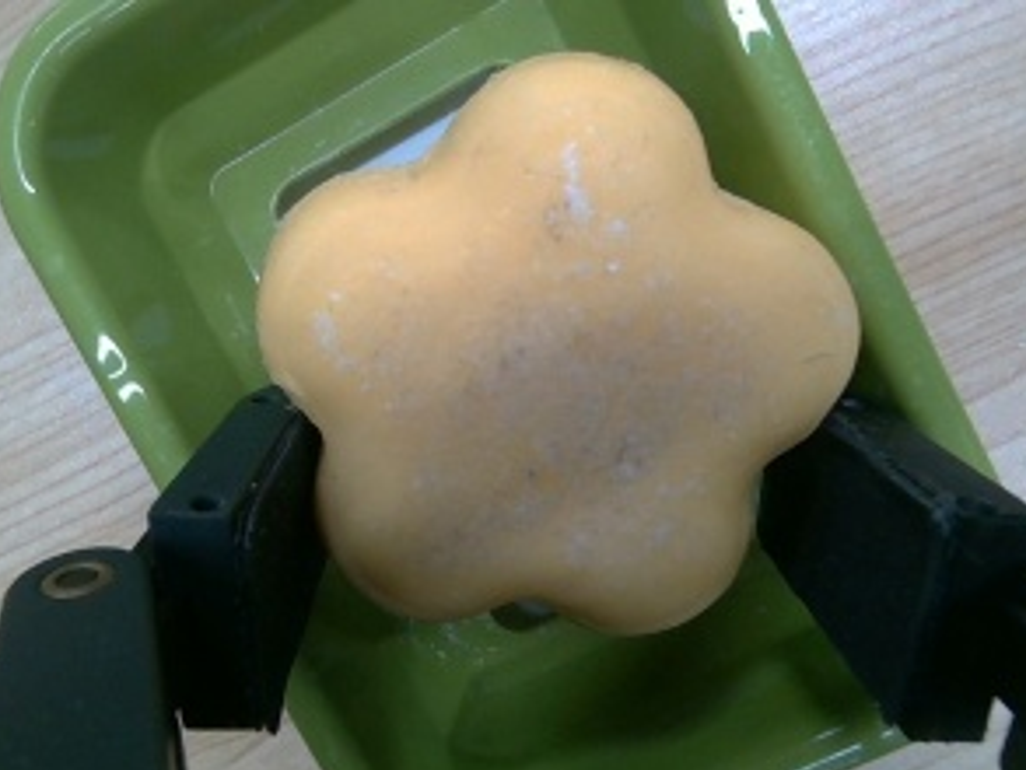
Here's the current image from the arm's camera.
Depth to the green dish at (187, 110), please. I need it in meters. 0.114
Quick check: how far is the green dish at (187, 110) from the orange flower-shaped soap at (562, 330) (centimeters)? 7.8
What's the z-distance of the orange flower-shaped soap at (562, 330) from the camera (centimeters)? 7.1
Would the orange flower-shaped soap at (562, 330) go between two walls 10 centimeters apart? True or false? true
